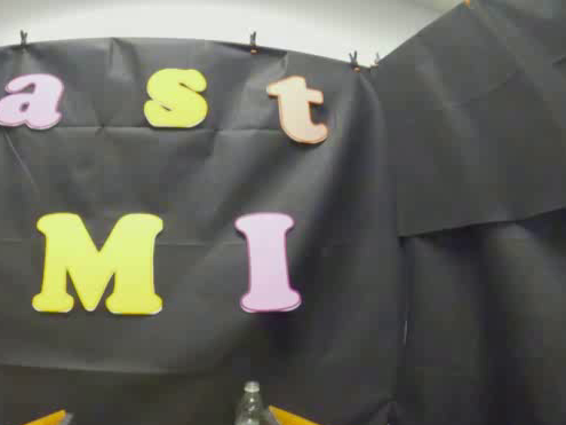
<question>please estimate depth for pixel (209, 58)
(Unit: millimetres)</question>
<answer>1183</answer>
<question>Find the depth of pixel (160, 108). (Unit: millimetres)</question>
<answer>1051</answer>
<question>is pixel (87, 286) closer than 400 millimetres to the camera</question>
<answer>no</answer>
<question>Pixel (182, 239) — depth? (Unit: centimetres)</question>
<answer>95.1</answer>
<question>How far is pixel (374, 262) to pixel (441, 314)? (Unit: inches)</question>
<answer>10.9</answer>
